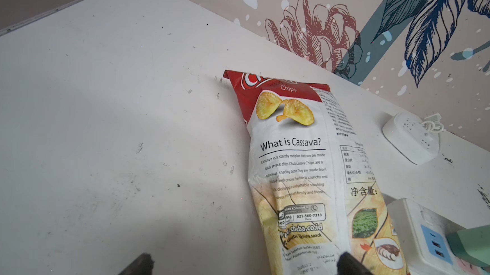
To hold on to the white square socket block at (408, 136) for as long as possible while panning, which way should the camera go, right or left?
=> right
If this photo were rotated 180 degrees, would the white power strip at (421, 227) end up right of centre?
=> no
If the photo is rotated 90 degrees clockwise, which ends up farther left: the white square socket block at (408, 136) or the white power strip at (421, 227)?
=> the white power strip
To bring the white square socket block at (408, 136) and the gripper together by moving only the white square socket block at (408, 136), which way should it go in the camera view: left or right?
=> left
Towing the white power strip at (421, 227) and the white square socket block at (408, 136) away from the lens together, is the white square socket block at (408, 136) the trailing one?
=> no
